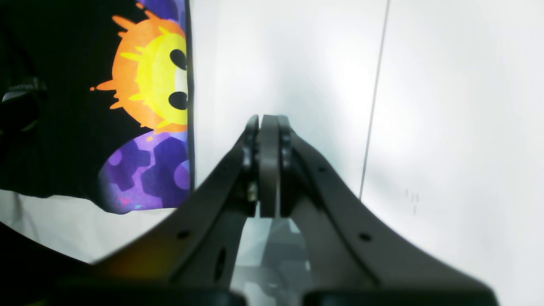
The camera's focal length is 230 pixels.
> Which is at less depth: pixel (x=236, y=46) or pixel (x=53, y=225)?
Pixel (x=236, y=46) sits closer.
> What's the distance from my viewpoint to pixel (x=406, y=35) in cm?
Depth: 16.3 cm.
> how far pixel (x=385, y=158) from pixel (x=349, y=90)
I need it in cm.
roughly 5.7 cm
> I'd like the distance from the camera to pixel (x=385, y=158). I need it in cm.
About 16.9 cm.
> How far into the scene is pixel (x=396, y=185), counting from the camera in cm?
The depth is 16.7 cm.
> How much distance separates the camera from pixel (x=496, y=172) in cm?
About 15.1 cm.
